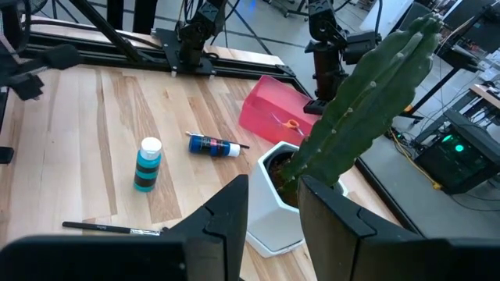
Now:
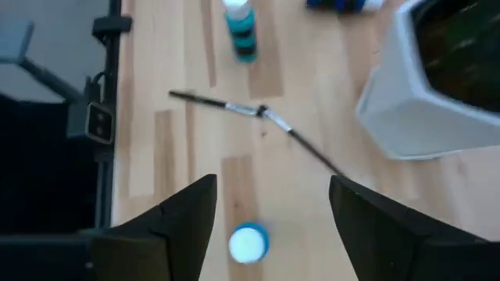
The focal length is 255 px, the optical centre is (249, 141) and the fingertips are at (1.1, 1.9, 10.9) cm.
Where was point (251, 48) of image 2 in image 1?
[152, 180]
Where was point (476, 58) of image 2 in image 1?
[296, 187]
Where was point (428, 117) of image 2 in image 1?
[287, 219]
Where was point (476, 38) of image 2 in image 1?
[294, 176]
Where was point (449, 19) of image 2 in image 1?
[280, 166]
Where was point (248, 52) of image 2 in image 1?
[147, 184]
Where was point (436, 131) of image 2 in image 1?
[291, 227]
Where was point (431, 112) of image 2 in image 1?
[288, 215]
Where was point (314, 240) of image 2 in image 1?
out of view
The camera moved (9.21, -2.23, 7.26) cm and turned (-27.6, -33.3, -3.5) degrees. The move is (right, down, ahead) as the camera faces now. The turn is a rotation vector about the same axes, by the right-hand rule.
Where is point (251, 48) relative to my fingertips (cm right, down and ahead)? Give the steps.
Same point in image 1: (152, 180)
Lens distortion: small
Without the rotation = (152, 180) rotated by (27.6, 33.3, 3.5) degrees = (309, 50)
Disparity in x = 309 - 251 = 58 px
Pixels from centre = 309 - 249 = 60 px
Depth = (focal length * move right - pixels from centre * move ahead) / disparity = (255 * 9.21 - 60 * 7.26) / 58 = (2348.55 - 435.6) / 58 = 1912.95 / 58 = 33.0 cm
Right of the camera = (x - centre x) * depth / focal length = (251 - 249) * 33.0 / 255 = 0.3 cm
Down from the camera = (y - centre y) * depth / focal length = (48 - 141) * 33.0 / 255 = -12.0 cm
From the fingertips = (right, down, depth) - fingertips = (0.3, -12.0, 33.0) - (1.1, 1.9, 10.9) = (-0.8, -13.9, 22.1) cm
Between the fingers? no
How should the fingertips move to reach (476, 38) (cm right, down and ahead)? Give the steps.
Same point in image 1: (294, 176)
Lens distortion: small, but there's too little parallax to triangulate reliably
Depth: about 16.4 cm
Right of the camera: about 14.8 cm
Down from the camera: about -6.7 cm
From the fingertips = (right, down, depth) - fingertips = (14.8, -6.7, 16.4) - (1.1, 1.9, 10.9) = (13.7, -8.6, 5.5) cm
Between the fingers? no
